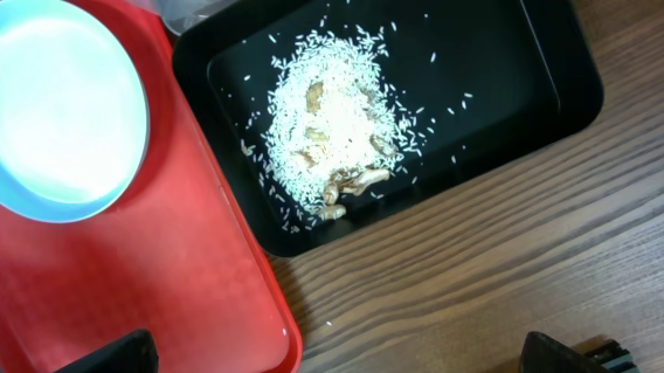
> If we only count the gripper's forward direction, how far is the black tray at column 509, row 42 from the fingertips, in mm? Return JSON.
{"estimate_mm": 244}
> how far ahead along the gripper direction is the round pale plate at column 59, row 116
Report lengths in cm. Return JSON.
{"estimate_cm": 26.2}
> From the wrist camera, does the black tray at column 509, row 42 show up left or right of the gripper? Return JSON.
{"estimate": "right"}
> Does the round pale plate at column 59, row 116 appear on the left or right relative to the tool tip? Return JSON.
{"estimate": "left"}
